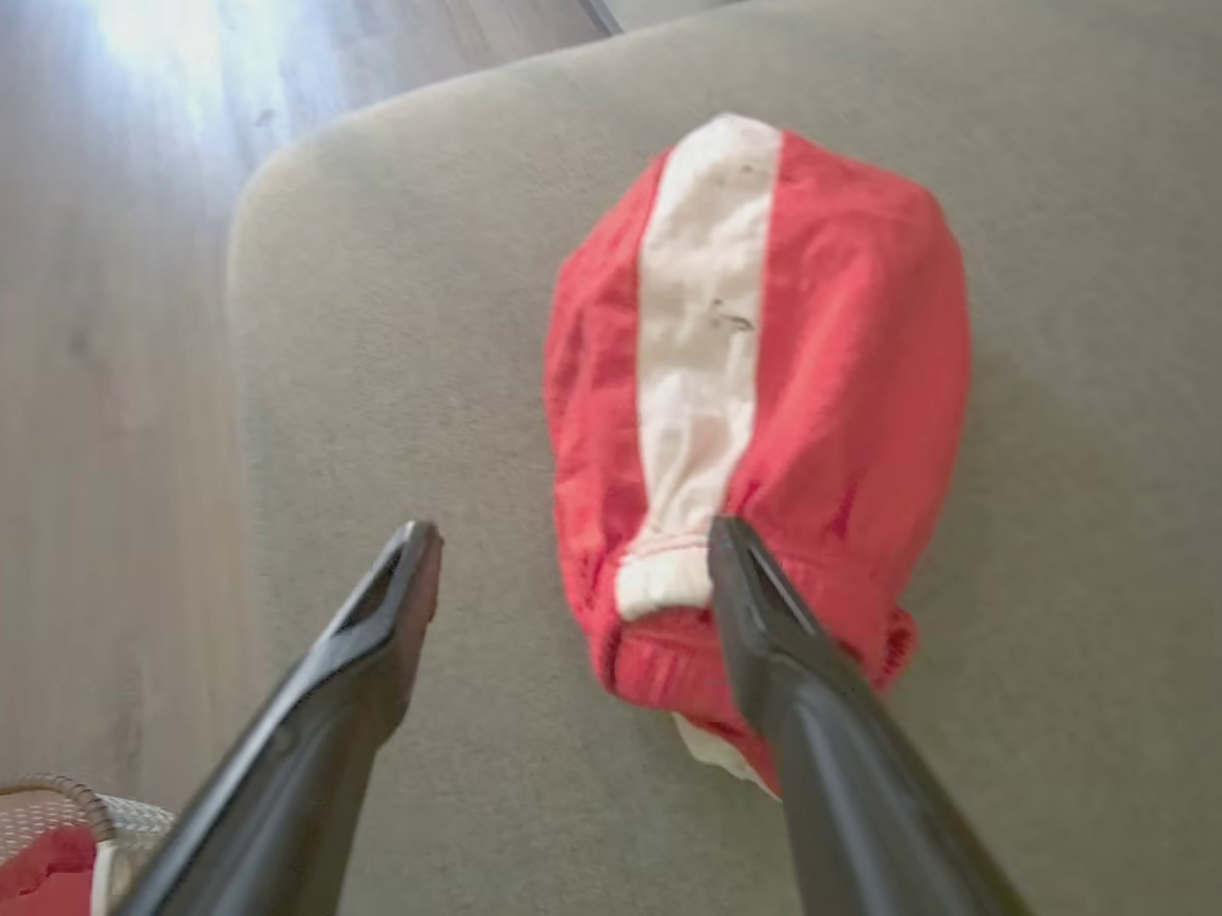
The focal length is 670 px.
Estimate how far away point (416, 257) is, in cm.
32.0
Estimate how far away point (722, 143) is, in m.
0.219
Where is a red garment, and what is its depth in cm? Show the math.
Pixel: (756, 354)
Edges: (546, 407), (942, 493)
Apparent size = sqrt((942 - 546)^2 + (493 - 407)^2) = 405 px
True size ≈ 11.5 cm
Depth = focal length * true size / apparent size = 670 * 11.5 / 405 = 19.0 cm
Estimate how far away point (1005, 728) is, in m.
0.200
